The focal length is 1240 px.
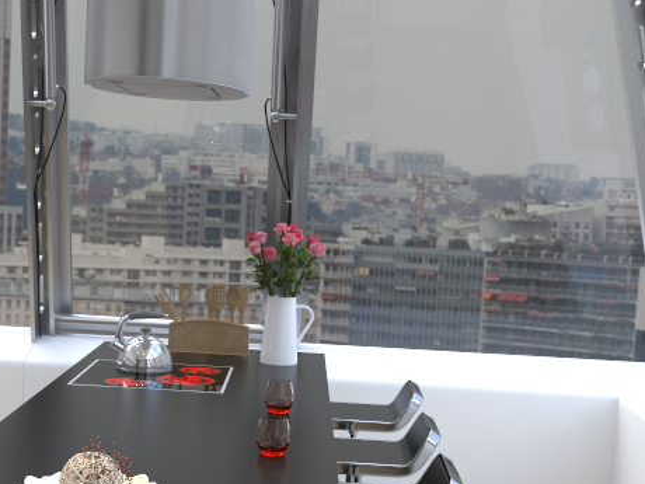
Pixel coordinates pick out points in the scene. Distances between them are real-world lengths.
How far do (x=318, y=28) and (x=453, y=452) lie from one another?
2.26 m

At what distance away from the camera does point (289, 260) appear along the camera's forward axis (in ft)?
17.1

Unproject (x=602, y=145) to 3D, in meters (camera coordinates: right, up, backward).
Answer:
(1.44, 0.49, -6.52)

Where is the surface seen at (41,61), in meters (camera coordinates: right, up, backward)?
(-1.44, 0.92, -6.36)

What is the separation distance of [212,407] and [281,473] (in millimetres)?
933

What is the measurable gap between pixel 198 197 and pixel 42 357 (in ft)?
3.85

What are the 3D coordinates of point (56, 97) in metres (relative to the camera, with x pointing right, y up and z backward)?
(-1.37, 0.74, -6.42)

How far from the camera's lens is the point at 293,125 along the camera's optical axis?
6.46 meters

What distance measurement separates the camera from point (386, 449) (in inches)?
164

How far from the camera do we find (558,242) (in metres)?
6.68

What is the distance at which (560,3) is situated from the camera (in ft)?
20.6

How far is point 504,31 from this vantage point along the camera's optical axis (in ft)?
20.8

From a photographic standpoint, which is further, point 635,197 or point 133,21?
point 635,197

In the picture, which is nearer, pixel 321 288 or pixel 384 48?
pixel 384 48

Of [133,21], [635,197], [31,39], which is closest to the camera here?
[133,21]

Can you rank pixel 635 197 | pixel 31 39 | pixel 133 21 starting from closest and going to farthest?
1. pixel 133 21
2. pixel 31 39
3. pixel 635 197

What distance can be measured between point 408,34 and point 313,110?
0.61 m

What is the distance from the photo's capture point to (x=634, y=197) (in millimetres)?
6603

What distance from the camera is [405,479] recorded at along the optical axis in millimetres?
6400

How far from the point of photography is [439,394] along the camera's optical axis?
6.38 metres

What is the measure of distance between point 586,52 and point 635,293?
1.35 meters

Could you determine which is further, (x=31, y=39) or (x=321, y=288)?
(x=321, y=288)

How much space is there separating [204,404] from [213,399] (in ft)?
0.39
